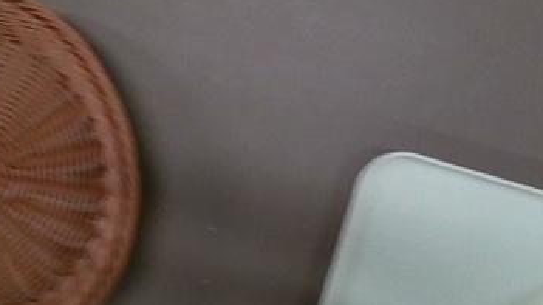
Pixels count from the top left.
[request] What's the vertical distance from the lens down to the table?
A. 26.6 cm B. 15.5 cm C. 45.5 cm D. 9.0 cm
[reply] C
